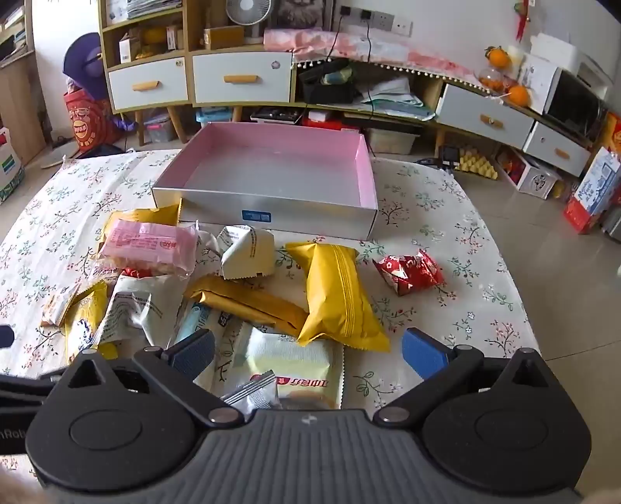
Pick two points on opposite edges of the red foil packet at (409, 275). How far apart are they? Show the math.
Actual span ≈ 3.6 cm
Opposite edges: (403, 255), (415, 292)
Span in pixels = √((415 − 403)² + (292 − 255)²) = 39 px
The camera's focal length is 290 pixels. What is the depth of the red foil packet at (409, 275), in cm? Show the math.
Depth = focal length × actual span / span in pixels = 290 × 3.6 / 39 = 26.8 cm
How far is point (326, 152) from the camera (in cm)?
43.0
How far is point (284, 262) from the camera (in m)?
0.285
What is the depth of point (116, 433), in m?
0.041
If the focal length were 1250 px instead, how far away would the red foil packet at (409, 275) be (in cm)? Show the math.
Depth = focal length × actual span / span in pixels = 1250 × 3.6 / 39 = 115.4 cm
